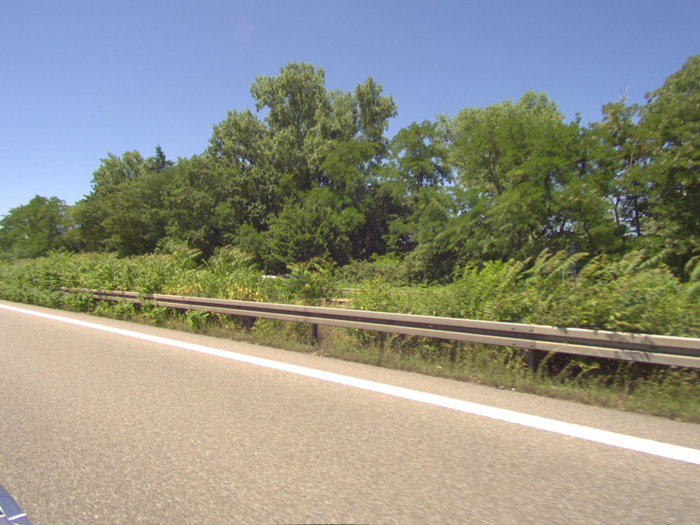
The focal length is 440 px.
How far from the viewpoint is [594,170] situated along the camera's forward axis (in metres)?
35.7

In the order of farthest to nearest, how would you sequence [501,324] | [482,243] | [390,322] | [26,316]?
[482,243] > [26,316] > [390,322] > [501,324]

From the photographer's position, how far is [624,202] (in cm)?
3160

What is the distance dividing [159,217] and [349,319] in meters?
61.6

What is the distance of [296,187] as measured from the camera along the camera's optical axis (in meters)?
53.9

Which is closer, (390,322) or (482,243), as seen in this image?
(390,322)

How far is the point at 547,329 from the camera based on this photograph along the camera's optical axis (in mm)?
5365

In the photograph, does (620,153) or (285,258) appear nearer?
(620,153)

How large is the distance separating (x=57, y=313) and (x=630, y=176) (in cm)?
2975

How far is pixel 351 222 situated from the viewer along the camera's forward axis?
4480cm

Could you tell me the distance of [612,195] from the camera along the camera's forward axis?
2998 cm

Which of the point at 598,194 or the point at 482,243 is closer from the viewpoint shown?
the point at 598,194

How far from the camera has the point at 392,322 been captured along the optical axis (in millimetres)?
6856

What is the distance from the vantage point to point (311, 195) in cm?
4679

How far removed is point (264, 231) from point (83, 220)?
3962 cm

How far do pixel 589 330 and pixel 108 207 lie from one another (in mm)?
70148

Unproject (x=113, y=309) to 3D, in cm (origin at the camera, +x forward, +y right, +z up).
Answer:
(1238, -687, -134)

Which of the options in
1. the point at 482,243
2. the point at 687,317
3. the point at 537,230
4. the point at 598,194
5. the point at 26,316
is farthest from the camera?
the point at 482,243

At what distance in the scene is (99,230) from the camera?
7277cm

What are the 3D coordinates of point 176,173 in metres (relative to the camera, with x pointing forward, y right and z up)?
(61.96, -25.14, 12.45)

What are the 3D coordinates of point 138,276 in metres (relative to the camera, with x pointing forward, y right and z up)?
(12.96, -6.42, -0.41)

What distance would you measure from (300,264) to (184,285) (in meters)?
3.31

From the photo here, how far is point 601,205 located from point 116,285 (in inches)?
1026
